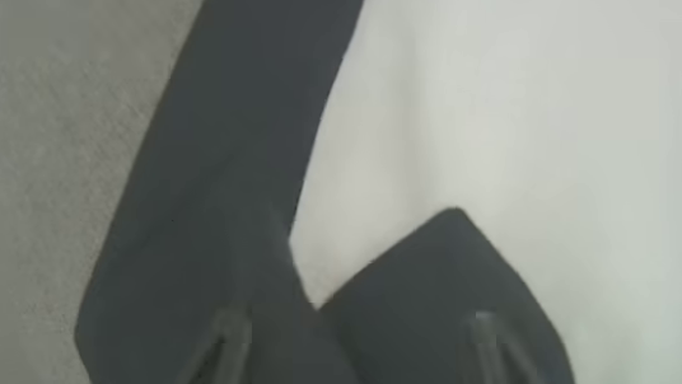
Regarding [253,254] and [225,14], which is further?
[225,14]

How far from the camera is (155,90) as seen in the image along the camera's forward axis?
0.20 metres

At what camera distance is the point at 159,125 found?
19.1 cm

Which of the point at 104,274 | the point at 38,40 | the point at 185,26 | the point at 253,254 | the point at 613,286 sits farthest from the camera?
the point at 38,40

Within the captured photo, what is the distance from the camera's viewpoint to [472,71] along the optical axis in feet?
0.51

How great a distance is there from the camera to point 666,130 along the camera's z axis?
13.5 cm

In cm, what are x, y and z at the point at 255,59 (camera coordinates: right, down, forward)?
(-2.4, -3.7, 18.4)

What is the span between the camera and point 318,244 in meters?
0.15

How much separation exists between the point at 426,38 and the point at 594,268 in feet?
0.24

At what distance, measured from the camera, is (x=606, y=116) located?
14.1cm

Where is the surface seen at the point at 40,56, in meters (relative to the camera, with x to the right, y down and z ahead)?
(-0.109, -0.049, 0.232)

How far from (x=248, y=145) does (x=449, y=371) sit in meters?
0.08

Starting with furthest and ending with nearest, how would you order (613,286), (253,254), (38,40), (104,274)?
(38,40) > (104,274) > (253,254) > (613,286)

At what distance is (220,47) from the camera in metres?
0.19

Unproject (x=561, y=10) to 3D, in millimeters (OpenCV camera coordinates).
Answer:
(52, -42, 154)

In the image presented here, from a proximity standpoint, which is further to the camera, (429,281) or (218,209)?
(218,209)

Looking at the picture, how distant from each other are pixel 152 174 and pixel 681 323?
141 millimetres

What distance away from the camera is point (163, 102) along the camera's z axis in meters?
0.19

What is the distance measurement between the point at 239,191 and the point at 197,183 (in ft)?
0.05

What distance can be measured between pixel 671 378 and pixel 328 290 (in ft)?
0.24

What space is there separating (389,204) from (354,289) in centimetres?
2.3

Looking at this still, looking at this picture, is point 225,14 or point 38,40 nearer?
point 225,14

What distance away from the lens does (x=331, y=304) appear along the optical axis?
14.5cm
